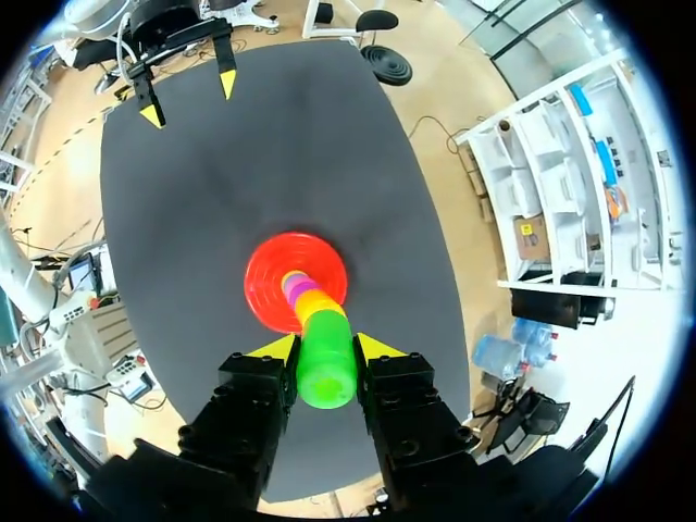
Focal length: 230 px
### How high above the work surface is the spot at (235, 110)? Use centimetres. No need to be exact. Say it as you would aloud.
Zero centimetres.

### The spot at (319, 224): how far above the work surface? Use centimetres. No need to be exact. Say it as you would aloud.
Zero centimetres.

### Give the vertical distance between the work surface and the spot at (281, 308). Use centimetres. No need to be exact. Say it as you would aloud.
Two centimetres.

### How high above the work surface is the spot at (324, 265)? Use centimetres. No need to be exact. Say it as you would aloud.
Two centimetres.

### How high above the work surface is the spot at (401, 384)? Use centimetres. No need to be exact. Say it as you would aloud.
Thirty-two centimetres.

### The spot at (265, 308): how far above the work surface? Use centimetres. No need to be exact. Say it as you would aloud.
Two centimetres.

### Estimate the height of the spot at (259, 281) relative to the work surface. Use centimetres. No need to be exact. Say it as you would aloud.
Two centimetres.

